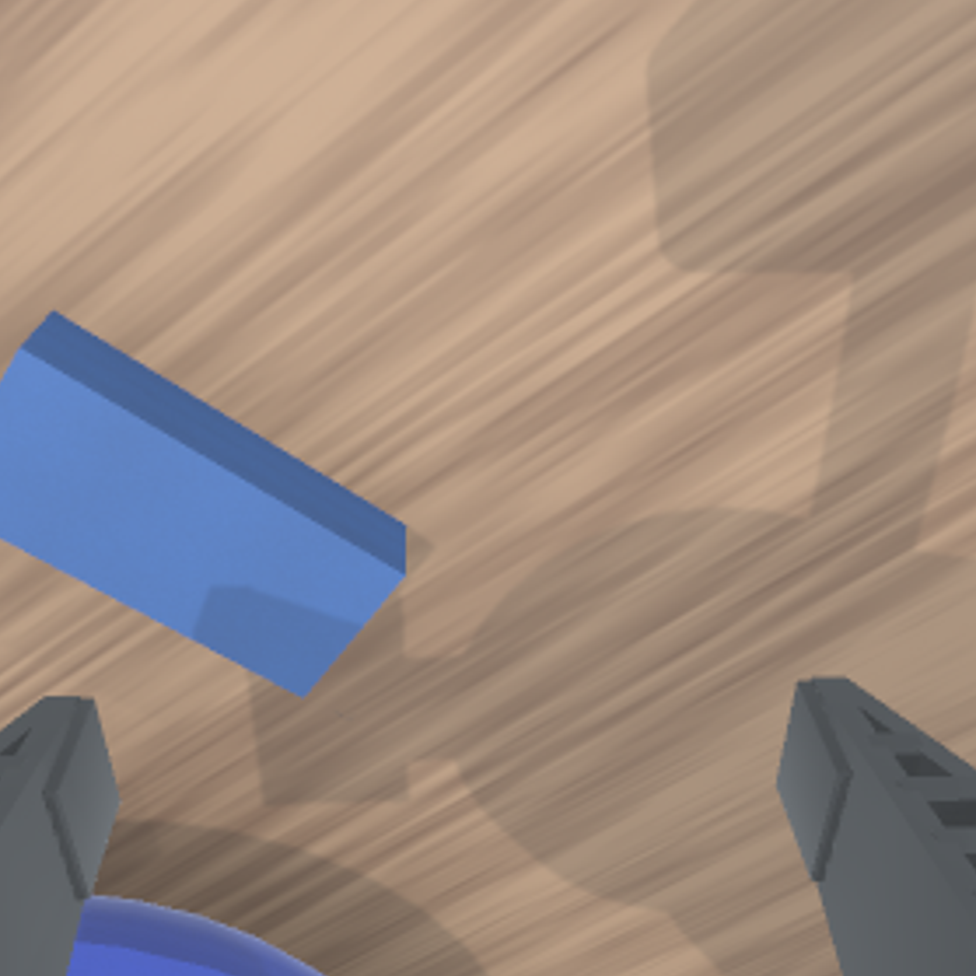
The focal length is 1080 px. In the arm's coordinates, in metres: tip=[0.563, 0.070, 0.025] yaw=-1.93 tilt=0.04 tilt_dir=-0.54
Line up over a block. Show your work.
Block: at (173, 508)
Where the gripper would land: (439, 514)
Offset right in the picture ≈ -0.038 m
Offset up in the picture ≈ 0.011 m
Picture right, in the arm's axes = (cos(yaw), sin(yaw)) = (cos(-1.93), sin(-1.93)) = (-0.352, -0.936)
Picture up, in the arm's axes = (-sin(yaw), cos(yaw)) = (0.936, -0.352)
Move = offset right × picture right + offset up × picture up = -0.038 × (-0.352, -0.936) + 0.011 × (0.936, -0.352) = (0.024, 0.032) m
New position = tip + move = (0.563, 0.070) + (0.024, 0.032) = (0.587, 0.102) m
Distance to move = √(0.024² + 0.032²) = 0.040 m
Already lined up (within 0.02 m)? 0.040 ≥ 0.02, so no
